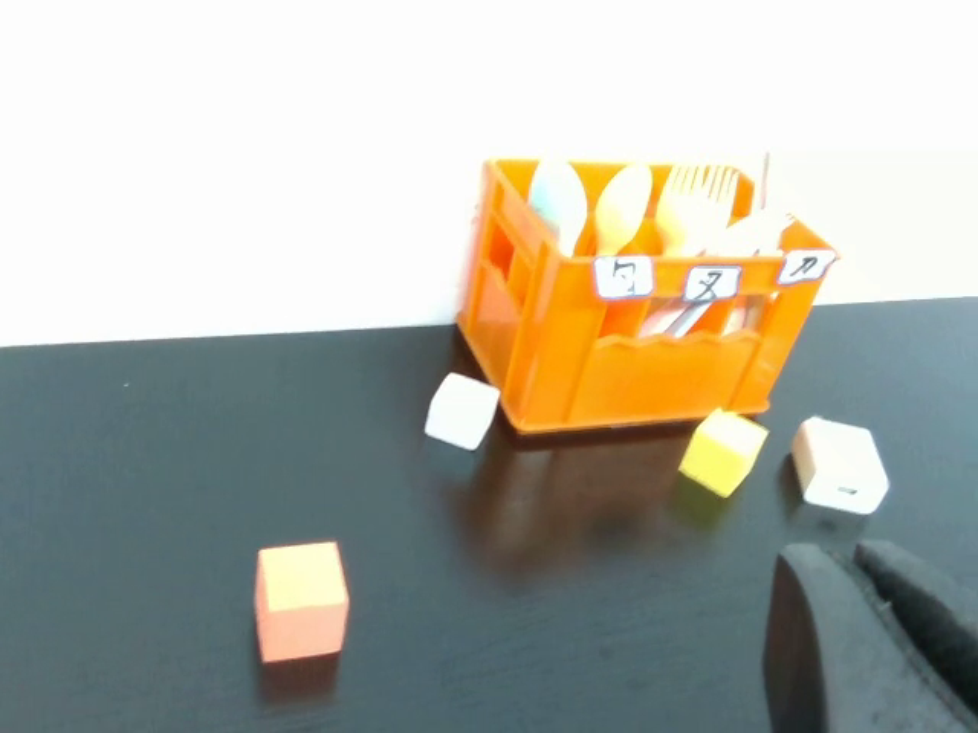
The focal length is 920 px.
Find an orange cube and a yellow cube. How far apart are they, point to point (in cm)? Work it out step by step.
Orange cube: at (300, 587), depth: about 42.7 cm
Yellow cube: at (725, 446), depth: about 58.5 cm
Difference across the image: about 24.3 cm
Depth difference = 58.5 - 42.7 = 15.8 cm
Total distance = sqrt(difference across the image^2 + depth difference^2) = sqrt(24.3^2 + 15.8^2) = 29.0 cm
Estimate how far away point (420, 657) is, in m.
0.45
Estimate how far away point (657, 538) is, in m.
0.56
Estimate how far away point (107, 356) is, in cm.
59.7
